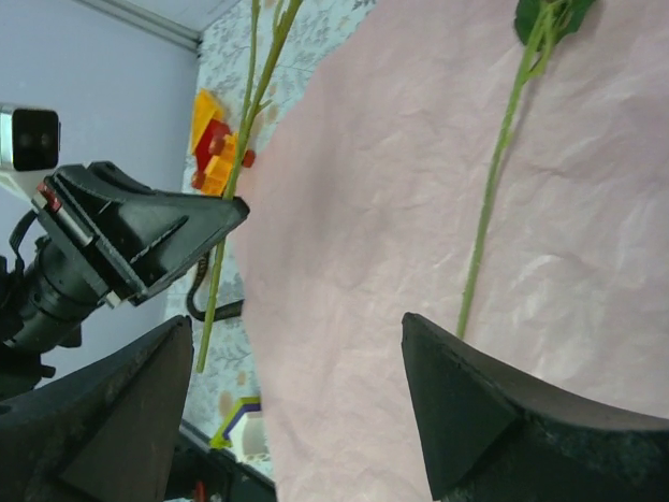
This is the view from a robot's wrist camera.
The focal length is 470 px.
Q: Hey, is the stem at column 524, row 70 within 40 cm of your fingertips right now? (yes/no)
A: Yes.
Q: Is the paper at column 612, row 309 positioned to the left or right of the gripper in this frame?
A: Right.
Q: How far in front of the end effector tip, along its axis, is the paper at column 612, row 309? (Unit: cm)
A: 8.0 cm.
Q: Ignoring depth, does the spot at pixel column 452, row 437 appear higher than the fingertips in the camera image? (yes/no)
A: No.
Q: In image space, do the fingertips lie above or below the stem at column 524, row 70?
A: Below.
